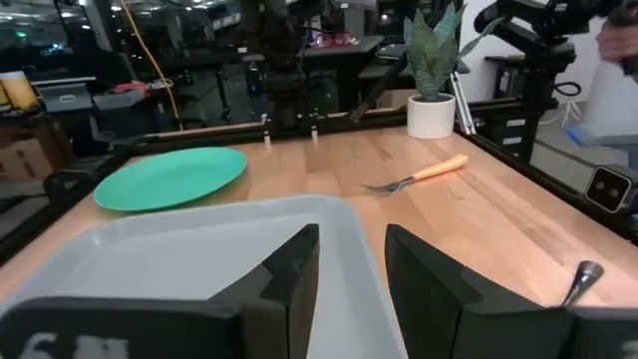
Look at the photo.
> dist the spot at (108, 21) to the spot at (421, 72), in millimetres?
Estimated: 3161 millimetres.
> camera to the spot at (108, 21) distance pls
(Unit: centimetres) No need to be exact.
I'd say 276 centimetres.
